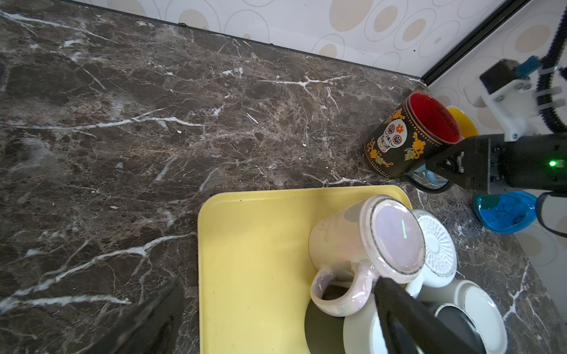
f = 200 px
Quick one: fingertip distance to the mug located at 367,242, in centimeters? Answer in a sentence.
Distance is 12.3 cm.

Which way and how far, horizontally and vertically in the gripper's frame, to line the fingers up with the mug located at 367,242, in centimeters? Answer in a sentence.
It's 8.3 cm right and 4.7 cm down.

